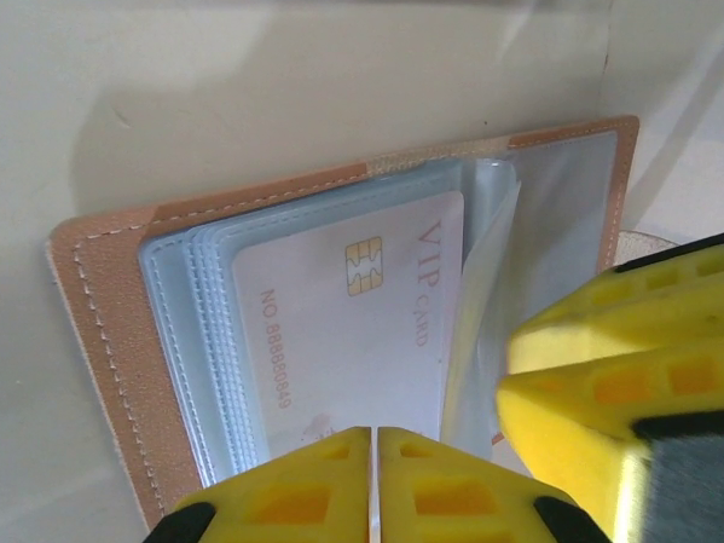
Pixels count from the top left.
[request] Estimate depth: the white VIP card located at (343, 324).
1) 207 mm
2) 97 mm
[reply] 2) 97 mm
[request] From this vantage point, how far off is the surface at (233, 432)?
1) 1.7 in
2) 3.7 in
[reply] 2) 3.7 in
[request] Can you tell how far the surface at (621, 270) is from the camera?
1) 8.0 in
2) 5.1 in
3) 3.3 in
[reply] 2) 5.1 in
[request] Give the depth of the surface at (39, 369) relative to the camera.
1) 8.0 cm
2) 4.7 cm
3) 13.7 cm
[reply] 1) 8.0 cm
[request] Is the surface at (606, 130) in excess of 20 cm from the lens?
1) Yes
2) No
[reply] 2) No
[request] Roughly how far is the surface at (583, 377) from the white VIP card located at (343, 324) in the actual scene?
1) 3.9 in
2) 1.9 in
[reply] 2) 1.9 in
